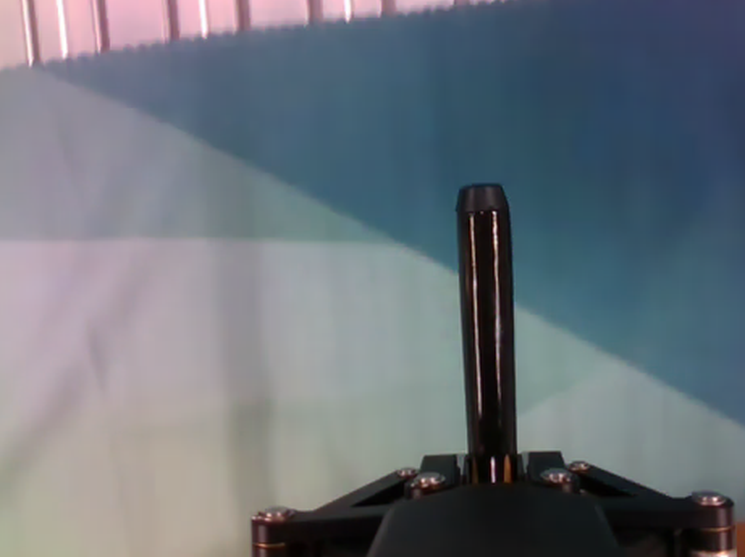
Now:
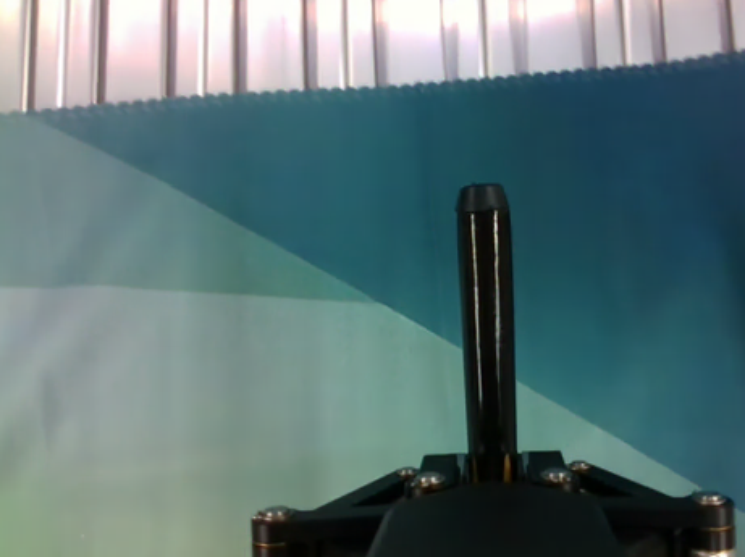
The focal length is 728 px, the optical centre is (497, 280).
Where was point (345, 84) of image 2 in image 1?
[350, 9]
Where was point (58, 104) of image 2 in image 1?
[64, 49]
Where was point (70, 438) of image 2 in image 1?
[119, 379]
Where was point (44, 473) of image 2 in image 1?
[100, 412]
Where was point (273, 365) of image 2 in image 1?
[301, 307]
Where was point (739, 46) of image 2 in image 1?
out of view
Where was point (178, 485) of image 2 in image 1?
[224, 418]
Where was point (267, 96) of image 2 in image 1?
[272, 32]
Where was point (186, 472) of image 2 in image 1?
[230, 407]
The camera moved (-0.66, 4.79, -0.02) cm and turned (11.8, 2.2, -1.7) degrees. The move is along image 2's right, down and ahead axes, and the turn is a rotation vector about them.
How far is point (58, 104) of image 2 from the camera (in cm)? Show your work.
Match in image 1: (64, 49)
Lens distortion: small
With the camera's turn undone = (64, 49) rotated by (-11.8, -2.2, 1.7) degrees = (50, 190)
Shift in y = 190 − 104 = 86 px
Pixels from centre = 190 − 280 = -90 px
Depth = (focal length × move down − pixels from centre × move ahead) ÷ shift = (728 × 4.79 − (-90) × (-0.02)) ÷ 86 = (3487.12 − 1.8) ÷ 86 = 3485.32 ÷ 86 = 40.5 cm
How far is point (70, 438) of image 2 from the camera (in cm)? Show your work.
Match in image 1: (119, 379)
Lens distortion: small
With the camera's turn undone = (119, 379) rotated by (-11.8, -2.2, 1.7) degrees = (57, 530)
Shift in y = 530 − 438 = 92 px
Pixels from centre = 530 − 280 = 250 px
Depth = (focal length × move down − pixels from centre × move ahead) ÷ shift = (728 × 4.79 − 250 × (-0.02)) ÷ 92 = (3487.12 − (-5)) ÷ 92 = 3492.12 ÷ 92 = 38.0 cm
